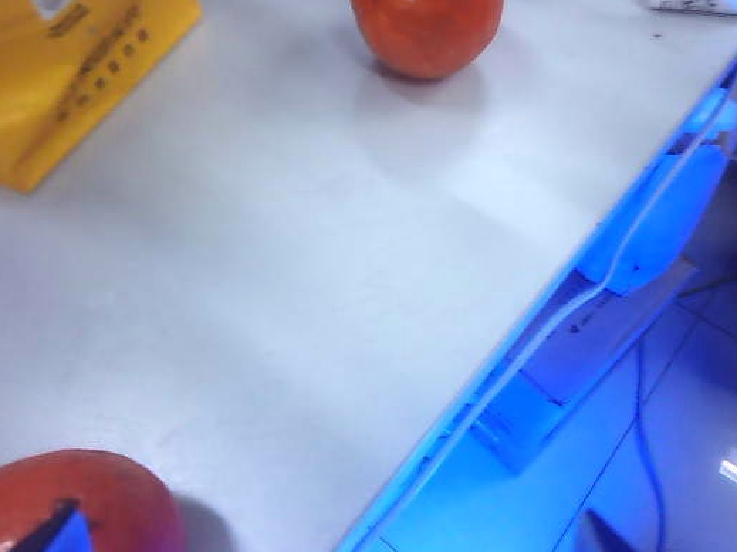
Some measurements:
The distance between the camera and the spot at (328,119) comes out to 34.4 centimeters.
From the viewpoint, the spot at (678,416) is farther than the spot at (371,200) by approximately 60.8 centimeters.
The camera is separated from the spot at (453,301) by 28.8 centimeters.
